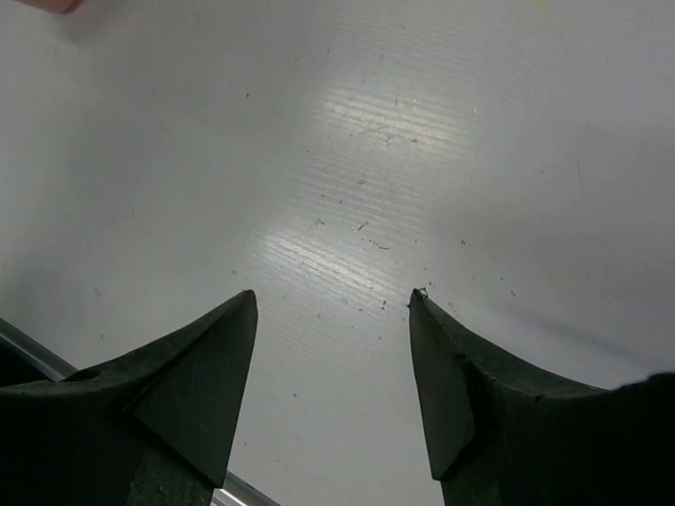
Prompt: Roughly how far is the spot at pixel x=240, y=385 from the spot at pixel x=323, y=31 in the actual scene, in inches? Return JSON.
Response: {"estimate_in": 8.9}

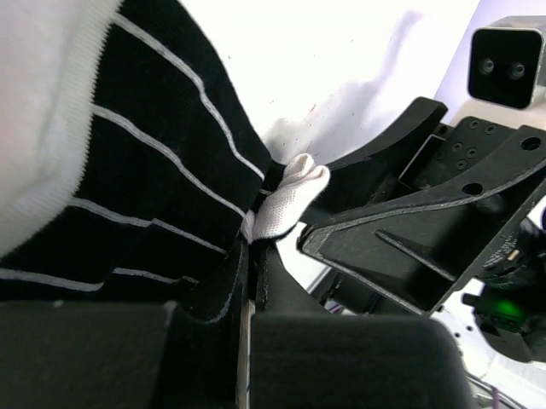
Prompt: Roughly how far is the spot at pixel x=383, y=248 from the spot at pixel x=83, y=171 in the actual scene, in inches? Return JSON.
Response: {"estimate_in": 5.0}

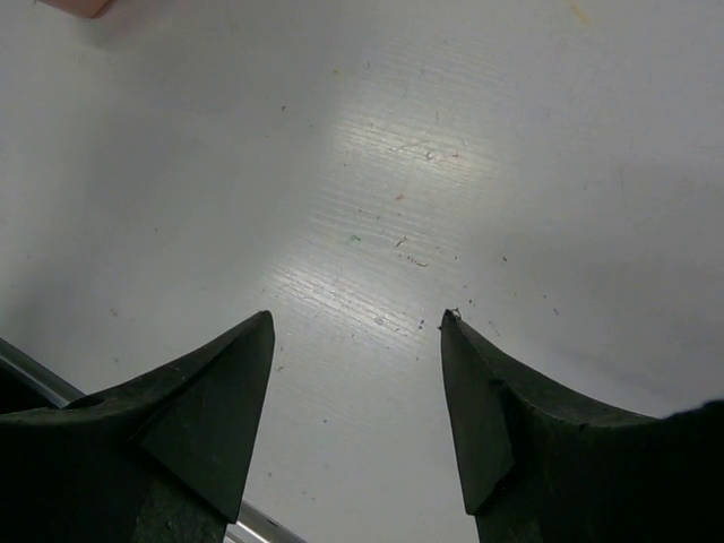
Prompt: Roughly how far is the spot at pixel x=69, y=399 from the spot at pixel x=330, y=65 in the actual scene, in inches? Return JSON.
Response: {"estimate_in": 14.4}

